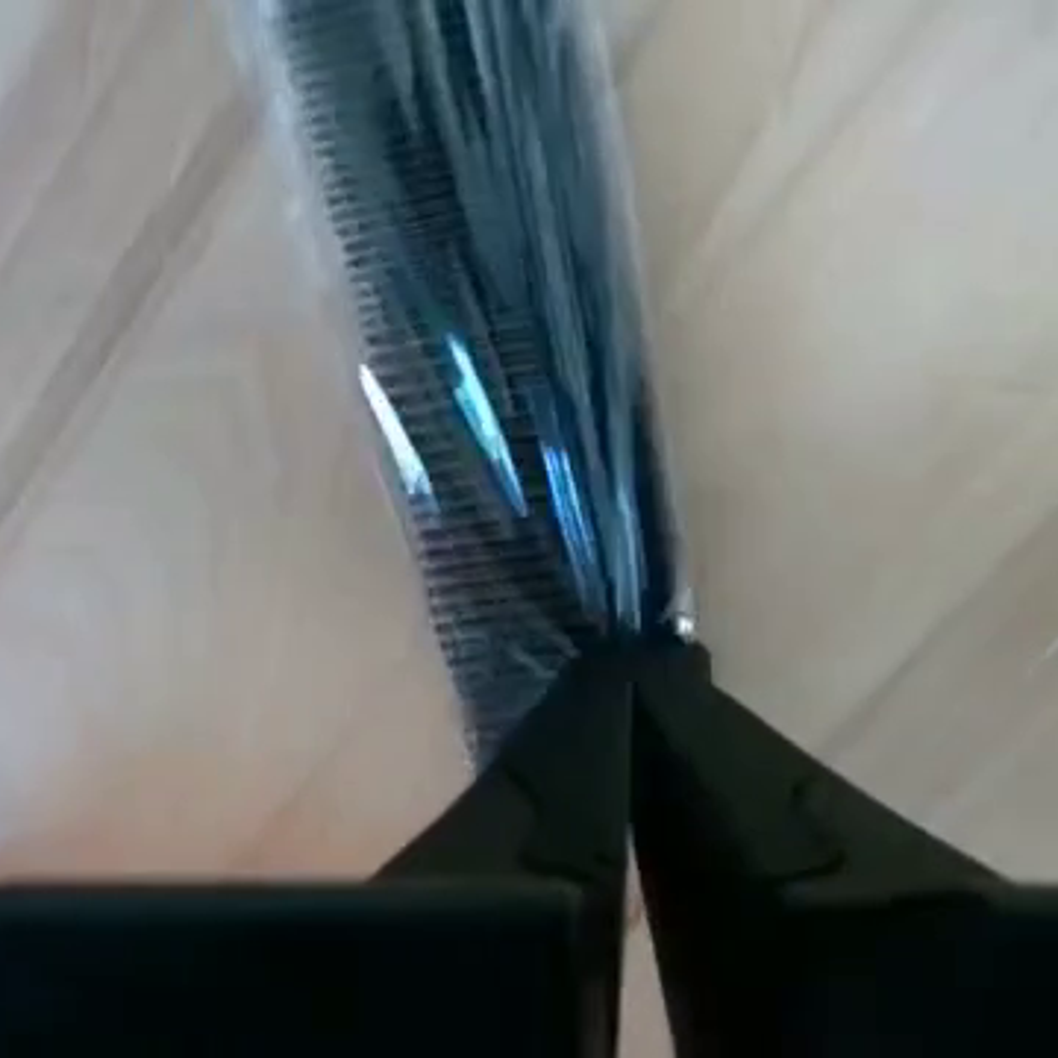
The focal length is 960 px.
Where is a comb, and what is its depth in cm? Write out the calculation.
Location: (445, 89)
Edge pixels: (363, 385), (639, 313)
Apparent size = sqrt((639 - 363)^2 + (385 - 313)^2) = 285 px
True size: about 3.1 cm
Distance = focal length * true size / apparent size = 960 * 3.1 / 285 = 10.4 cm
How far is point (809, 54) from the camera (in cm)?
9.4
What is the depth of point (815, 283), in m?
0.101
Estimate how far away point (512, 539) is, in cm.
10.9
